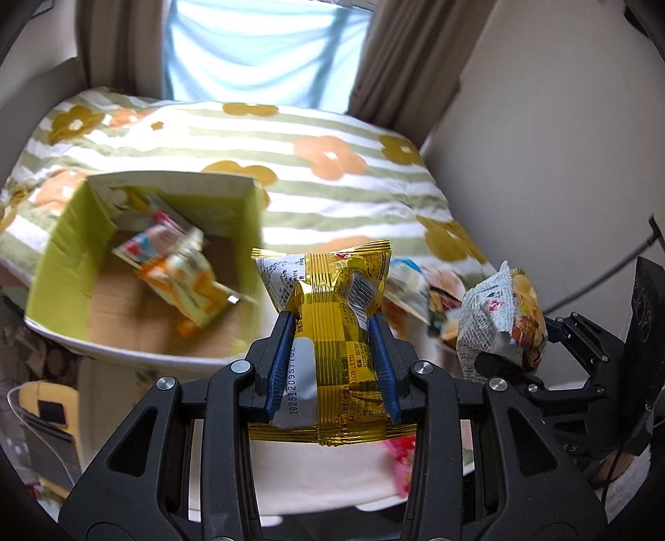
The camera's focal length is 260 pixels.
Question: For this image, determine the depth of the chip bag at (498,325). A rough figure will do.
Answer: 128 mm

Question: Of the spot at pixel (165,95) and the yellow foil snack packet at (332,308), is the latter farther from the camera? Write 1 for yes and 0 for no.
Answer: 0

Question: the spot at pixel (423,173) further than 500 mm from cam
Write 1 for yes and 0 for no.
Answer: 1

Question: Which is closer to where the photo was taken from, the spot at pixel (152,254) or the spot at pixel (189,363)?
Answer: The spot at pixel (189,363)

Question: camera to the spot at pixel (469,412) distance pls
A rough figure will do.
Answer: 61 mm

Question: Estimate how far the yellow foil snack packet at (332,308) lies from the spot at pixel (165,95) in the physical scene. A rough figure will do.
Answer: 1626 mm

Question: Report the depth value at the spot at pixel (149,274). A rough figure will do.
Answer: 252 mm

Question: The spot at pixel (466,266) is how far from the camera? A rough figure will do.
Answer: 695 mm

